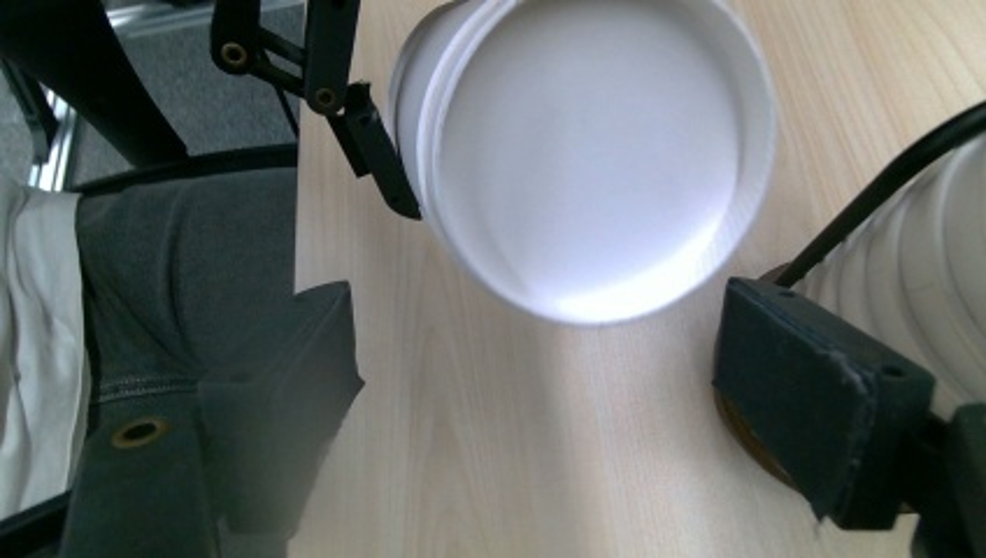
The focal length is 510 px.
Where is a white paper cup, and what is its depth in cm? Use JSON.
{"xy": [584, 108], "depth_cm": 12.4}
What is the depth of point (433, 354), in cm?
24.0
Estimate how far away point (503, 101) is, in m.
0.122
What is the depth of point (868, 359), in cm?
6.8
